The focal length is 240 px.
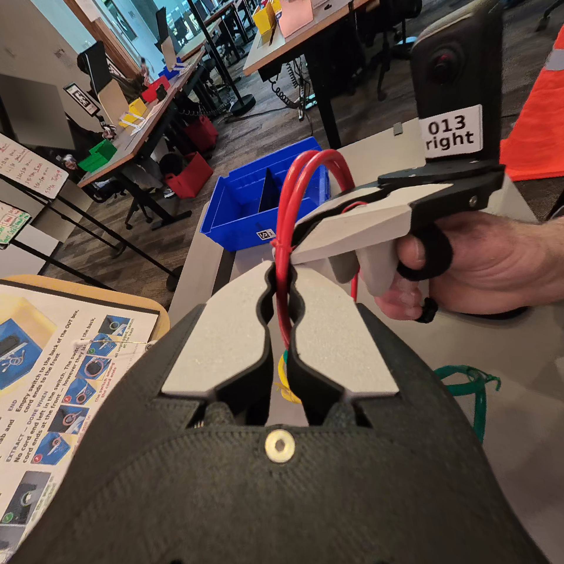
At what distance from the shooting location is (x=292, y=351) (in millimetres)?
74

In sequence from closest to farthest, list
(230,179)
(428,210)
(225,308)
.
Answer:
(225,308), (428,210), (230,179)

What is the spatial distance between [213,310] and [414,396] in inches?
2.74

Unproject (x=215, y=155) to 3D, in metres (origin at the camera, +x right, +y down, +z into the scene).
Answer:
(-0.829, -1.586, 2.960)

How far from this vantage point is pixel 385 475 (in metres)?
0.04

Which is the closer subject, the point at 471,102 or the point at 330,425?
the point at 330,425

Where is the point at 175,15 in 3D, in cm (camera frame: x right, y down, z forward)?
(-207.8, -521.1, 463.0)

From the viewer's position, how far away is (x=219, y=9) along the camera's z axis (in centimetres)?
378.0

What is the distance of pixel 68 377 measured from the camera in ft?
0.96

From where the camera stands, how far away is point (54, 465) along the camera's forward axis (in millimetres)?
253

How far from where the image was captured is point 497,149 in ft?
0.55

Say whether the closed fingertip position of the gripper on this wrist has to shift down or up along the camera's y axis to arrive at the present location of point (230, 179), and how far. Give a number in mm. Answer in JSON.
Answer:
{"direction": "up", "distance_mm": 279}

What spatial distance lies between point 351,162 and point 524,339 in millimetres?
505

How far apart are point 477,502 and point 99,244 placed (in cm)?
412.3

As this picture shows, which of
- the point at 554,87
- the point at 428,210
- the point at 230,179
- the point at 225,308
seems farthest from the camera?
the point at 554,87

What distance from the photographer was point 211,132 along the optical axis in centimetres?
309.1

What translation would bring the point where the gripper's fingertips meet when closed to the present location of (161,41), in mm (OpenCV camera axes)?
(-1319, -2622, 2451)

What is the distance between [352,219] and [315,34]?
1672 millimetres

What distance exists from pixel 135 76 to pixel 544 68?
160.04 inches

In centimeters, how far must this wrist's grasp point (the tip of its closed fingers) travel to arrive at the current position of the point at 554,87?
147.6

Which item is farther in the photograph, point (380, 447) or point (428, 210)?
point (428, 210)

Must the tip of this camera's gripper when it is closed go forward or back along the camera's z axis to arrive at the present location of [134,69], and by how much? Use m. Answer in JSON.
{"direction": "forward", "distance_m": 3.199}

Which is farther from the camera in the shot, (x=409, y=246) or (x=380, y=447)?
(x=409, y=246)

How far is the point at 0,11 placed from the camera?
4.11 m

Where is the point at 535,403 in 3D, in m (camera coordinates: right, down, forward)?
(0.282, 0.135, 0.263)

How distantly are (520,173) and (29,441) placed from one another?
5.836ft

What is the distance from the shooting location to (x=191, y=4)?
2.59m
